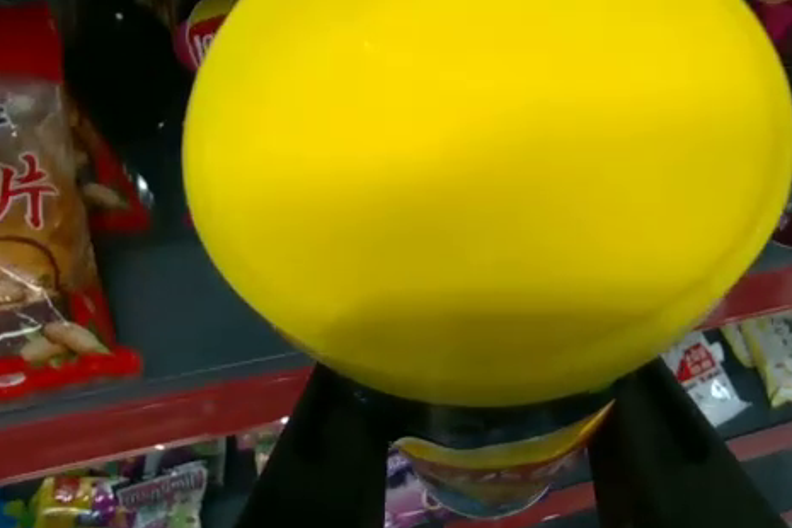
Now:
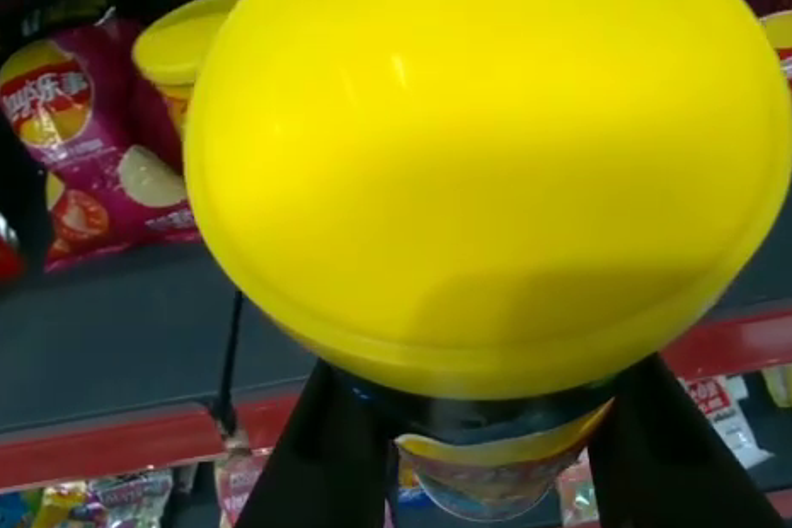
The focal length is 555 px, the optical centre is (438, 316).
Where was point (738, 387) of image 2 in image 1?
[718, 352]
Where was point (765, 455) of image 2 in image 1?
[744, 405]
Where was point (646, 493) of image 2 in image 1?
on the gripper
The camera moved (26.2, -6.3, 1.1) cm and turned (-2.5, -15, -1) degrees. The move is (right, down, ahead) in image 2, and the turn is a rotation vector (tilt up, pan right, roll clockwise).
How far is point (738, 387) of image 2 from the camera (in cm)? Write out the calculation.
In image 1: (718, 352)
Lens distortion: small
Corrected for the turn = (718, 352) rotated by (2.5, 15, 1) degrees = (932, 340)
Shift in x = 932 - 738 = 194 px
Pixels from centre = 932 - 438 = 494 px
Depth = (focal length * move right - pixels from centre * move ahead) / shift = (555 * 26.2 - 494 * 1.1) / 194 = (14541 - 543.4) / 194 = 13997.6 / 194 = 72.2 cm
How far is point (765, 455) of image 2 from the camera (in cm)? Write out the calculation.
In image 1: (744, 405)
Lens distortion: small
Corrected for the turn = (744, 405) rotated by (2.5, 15, 1) degrees = (966, 404)
Shift in x = 966 - 765 = 201 px
Pixels from centre = 966 - 438 = 528 px
Depth = (focal length * move right - pixels from centre * move ahead) / shift = (555 * 26.2 - 528 * 1.1) / 201 = (14541 - 580.8) / 201 = 13960.2 / 201 = 69.5 cm
